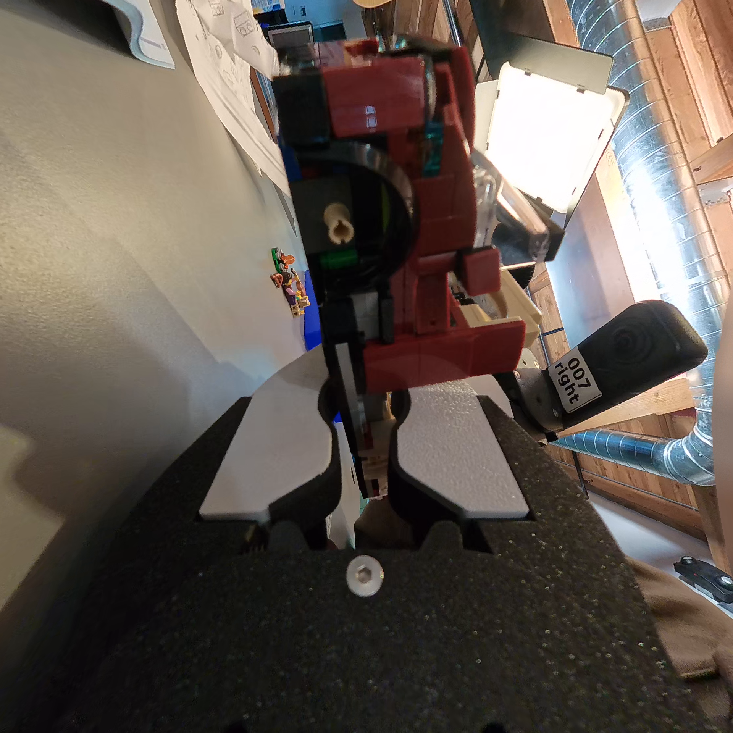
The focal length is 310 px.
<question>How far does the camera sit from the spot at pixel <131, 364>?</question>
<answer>9.1 cm.</answer>
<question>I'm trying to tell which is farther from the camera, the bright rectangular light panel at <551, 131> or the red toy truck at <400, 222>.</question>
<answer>The bright rectangular light panel.</answer>
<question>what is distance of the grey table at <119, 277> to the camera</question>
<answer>9.5 cm.</answer>
